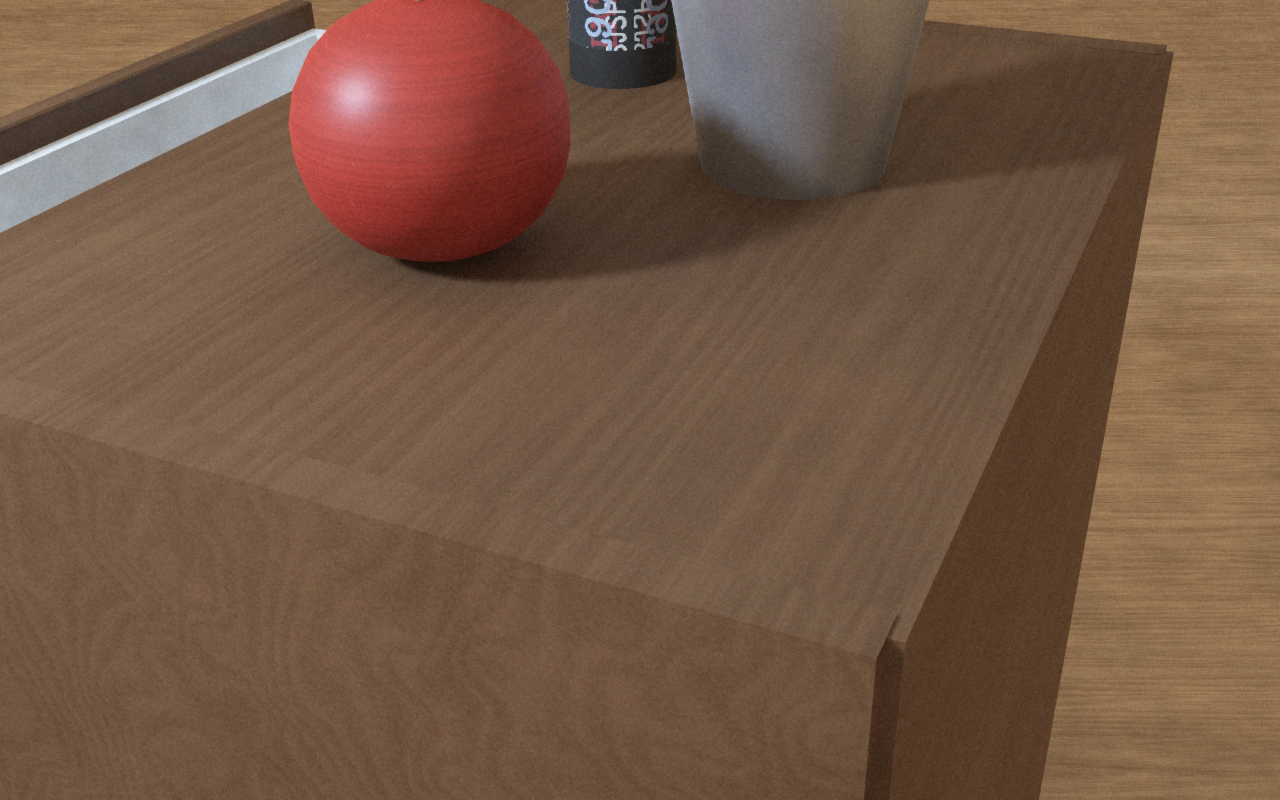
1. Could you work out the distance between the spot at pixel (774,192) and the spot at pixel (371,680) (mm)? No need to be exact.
204
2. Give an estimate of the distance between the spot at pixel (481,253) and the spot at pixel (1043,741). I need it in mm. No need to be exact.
456
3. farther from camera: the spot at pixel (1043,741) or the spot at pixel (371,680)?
spot at pixel (1043,741)
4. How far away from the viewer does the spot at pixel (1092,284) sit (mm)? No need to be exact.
451
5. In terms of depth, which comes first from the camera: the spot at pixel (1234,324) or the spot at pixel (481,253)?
spot at pixel (481,253)
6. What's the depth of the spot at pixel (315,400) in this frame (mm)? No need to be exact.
339
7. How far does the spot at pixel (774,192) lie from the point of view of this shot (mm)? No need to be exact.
440
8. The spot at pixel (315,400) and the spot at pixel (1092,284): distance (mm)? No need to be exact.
254
